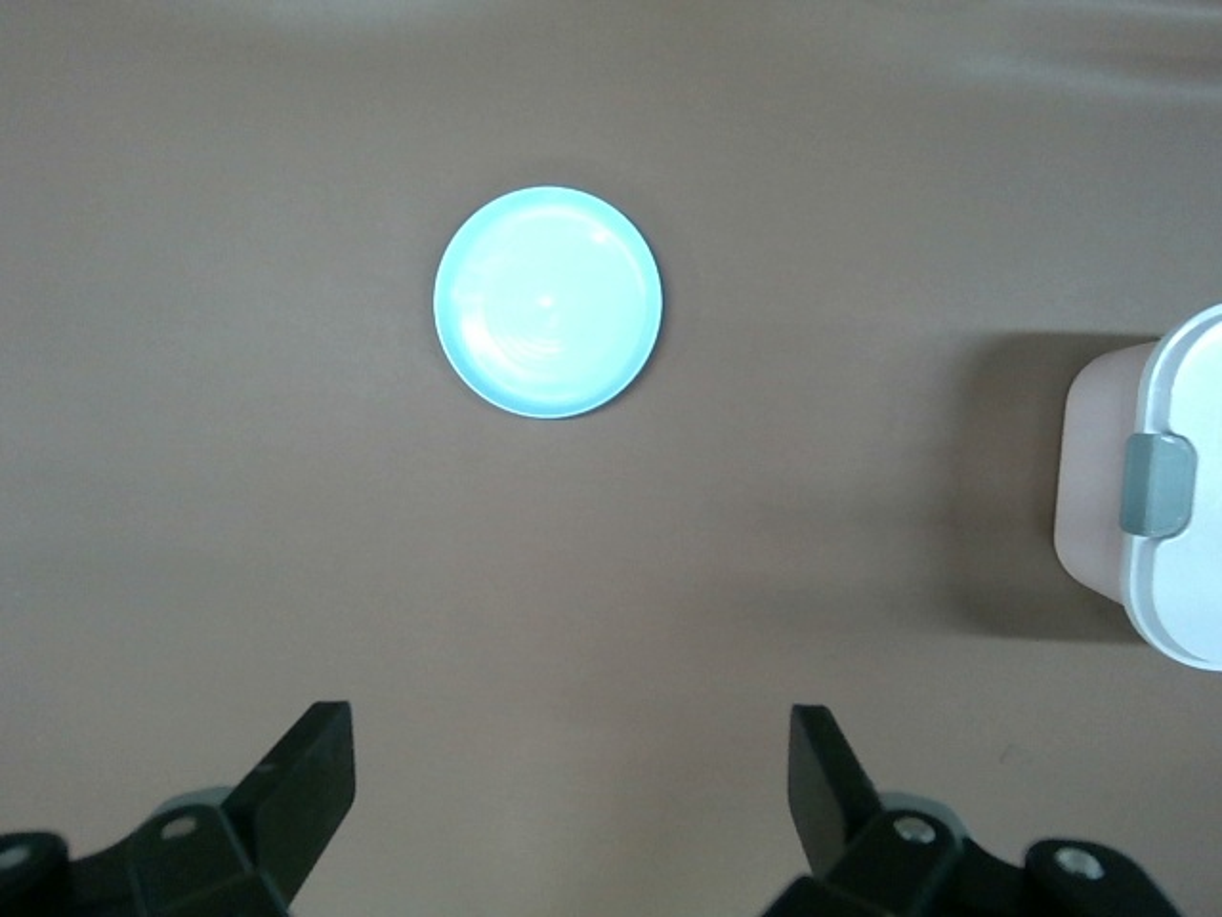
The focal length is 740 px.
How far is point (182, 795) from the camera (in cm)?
66.2
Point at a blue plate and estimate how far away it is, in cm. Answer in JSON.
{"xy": [548, 285], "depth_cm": 61.2}
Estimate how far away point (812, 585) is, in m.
0.628
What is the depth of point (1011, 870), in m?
0.104
